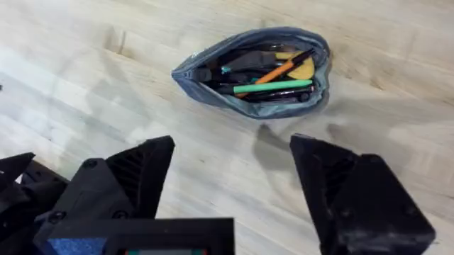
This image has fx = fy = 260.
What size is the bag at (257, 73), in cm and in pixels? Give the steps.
True span ≈ 21.7 cm
Edge pixels: (175, 79), (328, 69)
Apparent span = √((328 − 175)² + (79 − 69)²) = 153 px
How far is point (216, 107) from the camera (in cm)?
44.4
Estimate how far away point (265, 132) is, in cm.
42.0
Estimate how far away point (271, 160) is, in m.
0.419
